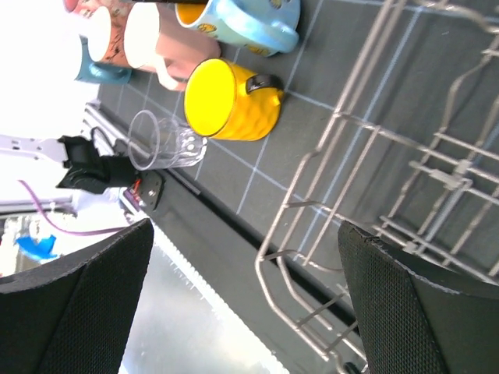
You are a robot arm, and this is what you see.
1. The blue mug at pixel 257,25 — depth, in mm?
about 282 millimeters
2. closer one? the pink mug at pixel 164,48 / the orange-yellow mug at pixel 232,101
the orange-yellow mug
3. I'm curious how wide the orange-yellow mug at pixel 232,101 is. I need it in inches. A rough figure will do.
about 3 inches
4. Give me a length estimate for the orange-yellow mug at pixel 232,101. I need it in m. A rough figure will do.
about 0.11 meters
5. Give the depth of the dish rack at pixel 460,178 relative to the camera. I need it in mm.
about 246 millimeters
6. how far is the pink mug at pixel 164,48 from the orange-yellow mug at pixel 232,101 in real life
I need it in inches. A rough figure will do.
about 5 inches
